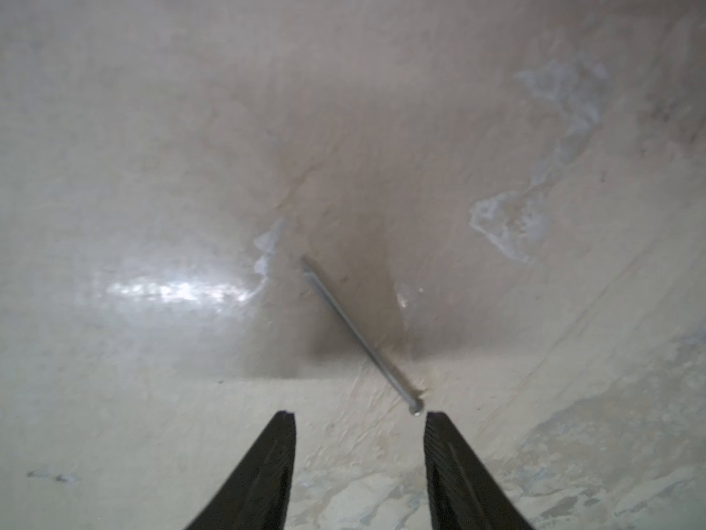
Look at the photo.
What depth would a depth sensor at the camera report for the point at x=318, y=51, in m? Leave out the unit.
0.077
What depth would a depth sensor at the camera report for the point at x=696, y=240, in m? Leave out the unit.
0.112
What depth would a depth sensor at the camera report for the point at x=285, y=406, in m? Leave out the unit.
0.118
